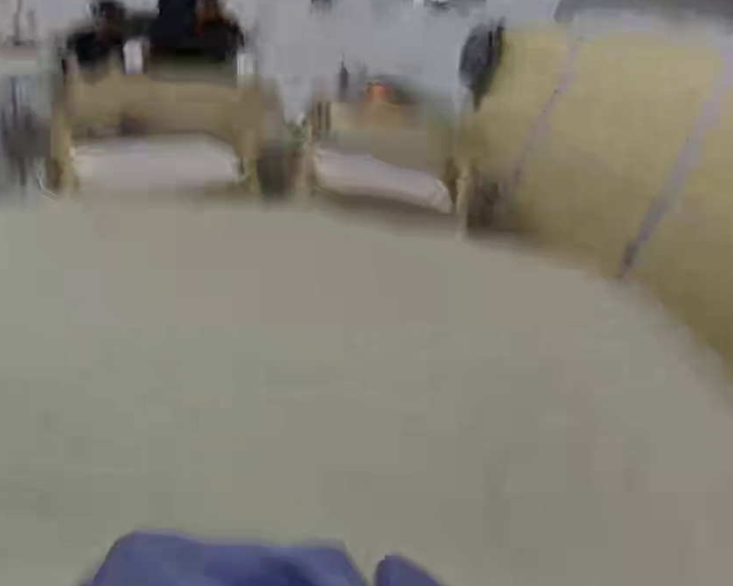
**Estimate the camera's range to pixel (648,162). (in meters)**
1.66 meters

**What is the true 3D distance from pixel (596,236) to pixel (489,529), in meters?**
1.79 meters

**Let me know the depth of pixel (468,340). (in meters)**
0.59 meters

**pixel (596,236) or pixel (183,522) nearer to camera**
pixel (183,522)

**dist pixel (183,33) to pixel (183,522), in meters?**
3.12 meters

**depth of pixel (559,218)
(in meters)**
2.12 meters

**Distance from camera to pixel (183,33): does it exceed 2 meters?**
yes

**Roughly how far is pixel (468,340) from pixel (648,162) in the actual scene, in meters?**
1.52 meters

